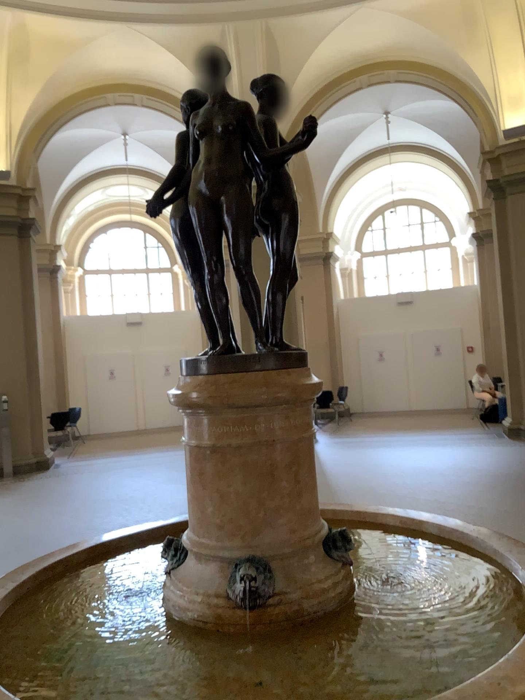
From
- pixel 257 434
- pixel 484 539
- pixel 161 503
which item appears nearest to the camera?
pixel 257 434

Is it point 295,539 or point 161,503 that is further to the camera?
point 161,503

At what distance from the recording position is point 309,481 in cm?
191

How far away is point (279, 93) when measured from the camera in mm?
2086

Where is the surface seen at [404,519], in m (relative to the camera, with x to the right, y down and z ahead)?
(0.62, 0.75, 2.57)

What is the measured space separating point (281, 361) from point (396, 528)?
1142mm

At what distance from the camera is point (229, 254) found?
1849 millimetres

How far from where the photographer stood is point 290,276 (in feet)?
6.84

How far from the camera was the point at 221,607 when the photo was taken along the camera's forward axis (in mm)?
1730

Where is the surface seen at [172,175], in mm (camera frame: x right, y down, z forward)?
(-310, -588, 1992)

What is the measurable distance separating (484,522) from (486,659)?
7.70ft

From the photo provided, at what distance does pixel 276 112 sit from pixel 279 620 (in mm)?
1680

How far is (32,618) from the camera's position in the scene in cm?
209

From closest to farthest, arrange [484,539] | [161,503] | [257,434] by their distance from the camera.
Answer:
1. [257,434]
2. [484,539]
3. [161,503]

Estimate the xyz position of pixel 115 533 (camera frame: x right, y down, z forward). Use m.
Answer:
(-0.67, 0.84, 2.65)

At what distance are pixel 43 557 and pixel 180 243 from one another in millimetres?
1355

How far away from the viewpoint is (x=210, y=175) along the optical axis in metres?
1.84

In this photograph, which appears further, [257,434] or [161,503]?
[161,503]

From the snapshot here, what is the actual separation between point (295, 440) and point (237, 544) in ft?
1.19

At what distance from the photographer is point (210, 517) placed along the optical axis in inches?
72.2

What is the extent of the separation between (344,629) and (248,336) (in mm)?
969

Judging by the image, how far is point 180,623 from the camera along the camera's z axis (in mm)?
1797
